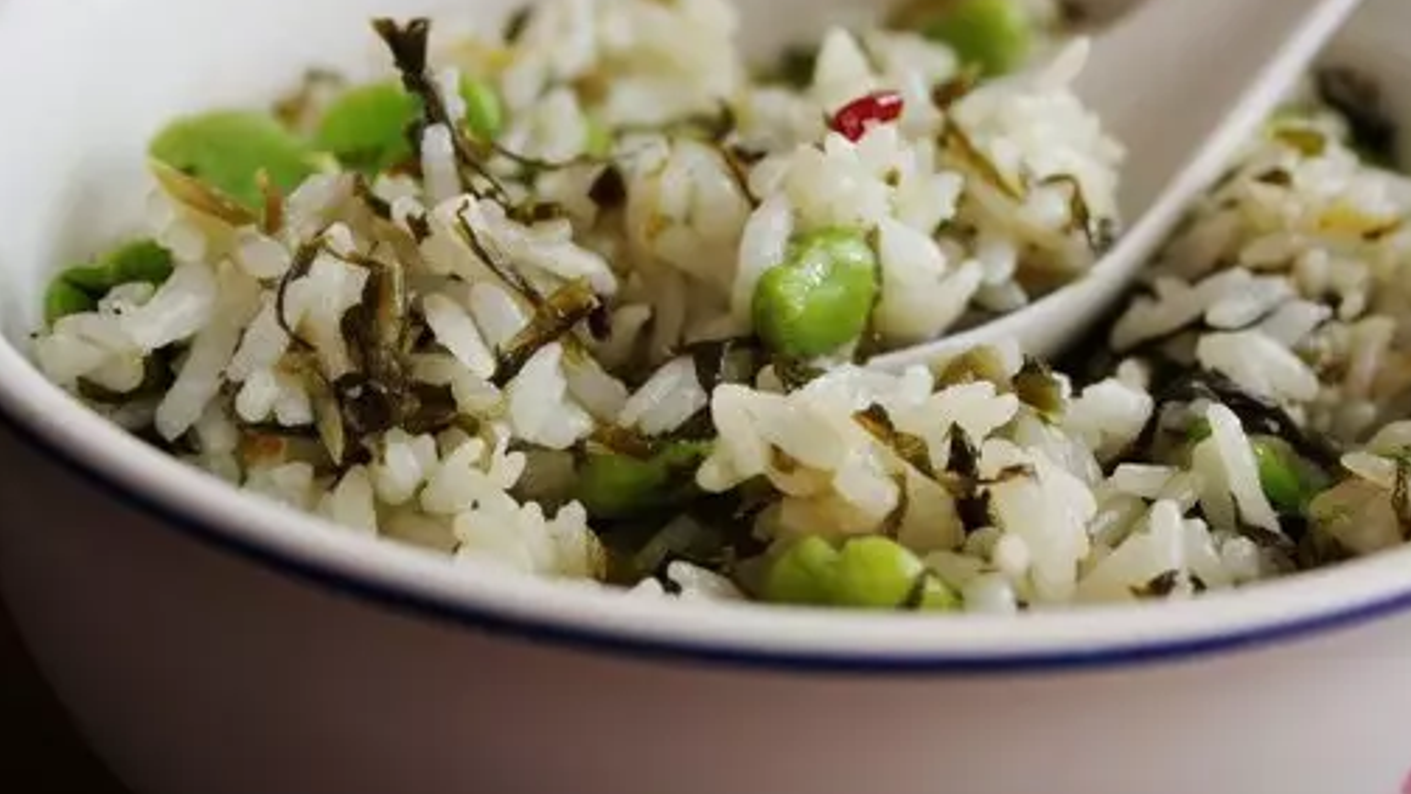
3D dist the spot at (102, 180) to the green fava bean located at (237, 152) - 0.5 inches.
the spot at (977, 180) depth estimate - 11.8 inches.
range to the green fava bean located at (237, 152) - 12.1 inches.
the spot at (85, 127) distance to camera - 12.0 inches.
the spot at (102, 180) z-depth - 12.0 inches.
the spot at (256, 444) depth - 10.5 inches.
Euclidean distance the spot at (85, 127) to the spot at (256, 444) - 2.0 inches.
